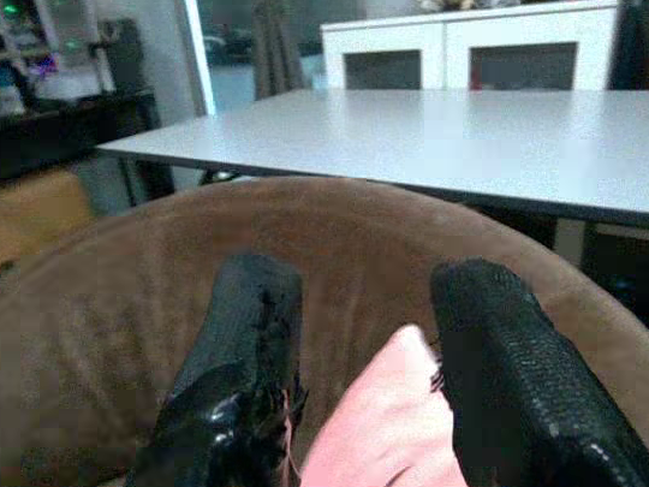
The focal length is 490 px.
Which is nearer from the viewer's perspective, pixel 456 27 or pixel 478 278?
pixel 478 278

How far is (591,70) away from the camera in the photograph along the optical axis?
95.7cm

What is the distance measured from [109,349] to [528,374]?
0.635 meters

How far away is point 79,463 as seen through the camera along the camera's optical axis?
0.627 meters

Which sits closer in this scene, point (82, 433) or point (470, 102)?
point (82, 433)

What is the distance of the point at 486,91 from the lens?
107.0cm

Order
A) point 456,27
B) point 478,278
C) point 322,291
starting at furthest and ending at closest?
1. point 456,27
2. point 322,291
3. point 478,278

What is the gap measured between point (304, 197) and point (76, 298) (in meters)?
0.313

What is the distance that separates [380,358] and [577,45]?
2.986 ft

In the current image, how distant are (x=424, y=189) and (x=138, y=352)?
40.7 cm

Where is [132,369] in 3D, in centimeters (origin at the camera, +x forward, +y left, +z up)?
(61.7, 24.1, -15.8)

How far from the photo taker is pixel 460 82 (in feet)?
3.695

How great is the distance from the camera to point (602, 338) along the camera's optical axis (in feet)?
1.170

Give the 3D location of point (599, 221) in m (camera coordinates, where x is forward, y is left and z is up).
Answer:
(0.485, -0.276, 0.022)

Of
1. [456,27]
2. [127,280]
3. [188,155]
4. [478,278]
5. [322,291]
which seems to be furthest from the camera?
[456,27]

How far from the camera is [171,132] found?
3.310 ft

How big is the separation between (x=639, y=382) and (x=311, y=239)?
1.066 ft

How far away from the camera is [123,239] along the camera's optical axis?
63.4cm

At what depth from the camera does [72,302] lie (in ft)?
1.995

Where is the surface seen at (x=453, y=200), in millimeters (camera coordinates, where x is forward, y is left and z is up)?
(557, -148, 50)

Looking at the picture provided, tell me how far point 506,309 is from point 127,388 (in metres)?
0.636

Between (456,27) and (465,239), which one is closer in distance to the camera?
(465,239)

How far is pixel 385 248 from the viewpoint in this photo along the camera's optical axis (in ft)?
1.605
